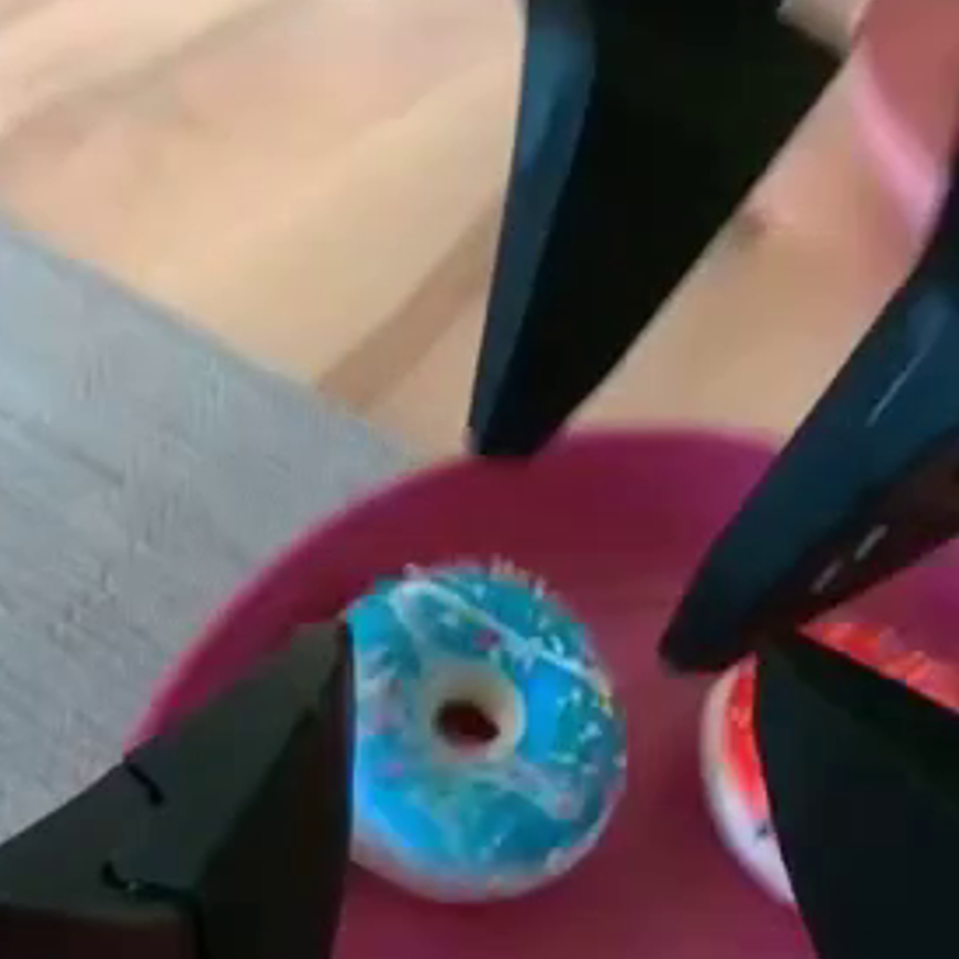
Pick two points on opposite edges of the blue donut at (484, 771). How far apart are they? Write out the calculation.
Real span ≈ 4.7 cm
Opposite edges: (483, 567), (493, 896)
Span in the image = sqrt((493 - 483)^2 + (896 - 567)^2) = 329 px
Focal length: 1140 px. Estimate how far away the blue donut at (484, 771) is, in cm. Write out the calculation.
Distance from the camera = focal length * real span / span in the image = 1140 * 4.7 / 329 = 16.3 cm
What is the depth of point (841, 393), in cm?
11.8
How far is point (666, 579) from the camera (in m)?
0.215
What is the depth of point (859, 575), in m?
0.131
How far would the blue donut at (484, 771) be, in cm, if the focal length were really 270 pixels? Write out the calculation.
Distance from the camera = focal length * real span / span in the image = 270 * 4.7 / 329 = 3.9 cm
